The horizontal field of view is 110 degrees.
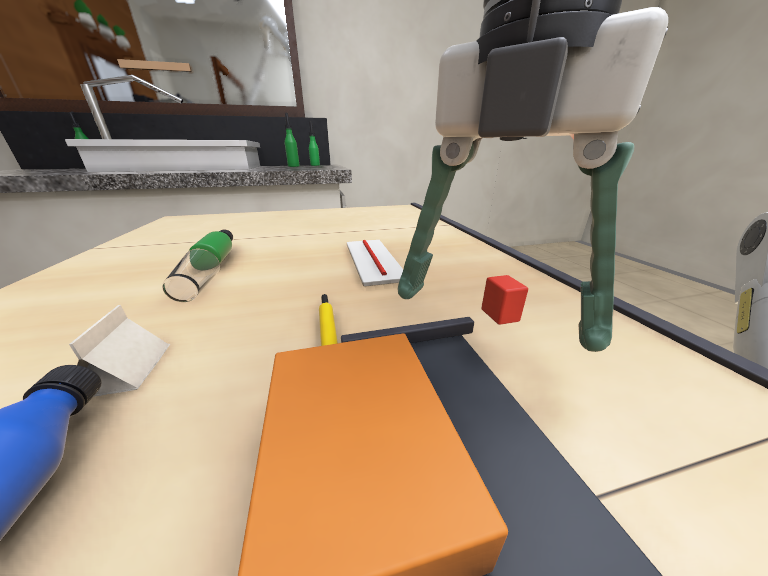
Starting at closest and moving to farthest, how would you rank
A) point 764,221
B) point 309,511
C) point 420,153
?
point 309,511 < point 764,221 < point 420,153

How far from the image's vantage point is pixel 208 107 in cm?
181.0

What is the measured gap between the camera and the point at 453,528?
9.4cm

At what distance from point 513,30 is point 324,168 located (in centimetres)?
170.2

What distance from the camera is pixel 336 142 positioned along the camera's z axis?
2.20 m

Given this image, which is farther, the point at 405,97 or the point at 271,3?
the point at 405,97

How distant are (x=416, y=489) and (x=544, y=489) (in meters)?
0.08

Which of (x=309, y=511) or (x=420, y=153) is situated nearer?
(x=309, y=511)

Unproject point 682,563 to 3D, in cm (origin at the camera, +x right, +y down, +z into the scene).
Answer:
(13.9, 12.9, 12.7)

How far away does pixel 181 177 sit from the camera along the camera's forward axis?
1352mm

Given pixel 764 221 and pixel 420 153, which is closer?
pixel 764 221

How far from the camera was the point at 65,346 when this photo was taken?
271 mm

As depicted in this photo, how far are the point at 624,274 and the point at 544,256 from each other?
64.4 cm

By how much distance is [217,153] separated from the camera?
4.944 feet

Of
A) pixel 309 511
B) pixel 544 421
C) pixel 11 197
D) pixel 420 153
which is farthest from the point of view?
pixel 420 153

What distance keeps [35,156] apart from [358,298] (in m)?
2.63

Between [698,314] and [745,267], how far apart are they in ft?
5.83

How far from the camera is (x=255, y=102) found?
6.144 ft

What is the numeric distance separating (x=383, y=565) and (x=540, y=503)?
0.288 ft

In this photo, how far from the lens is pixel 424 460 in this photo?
115 millimetres

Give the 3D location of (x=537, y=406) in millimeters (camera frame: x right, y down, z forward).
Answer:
(116, 90, 205)

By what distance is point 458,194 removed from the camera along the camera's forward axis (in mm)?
2639

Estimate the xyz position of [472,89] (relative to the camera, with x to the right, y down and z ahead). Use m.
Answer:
(0.049, -0.110, 0.150)
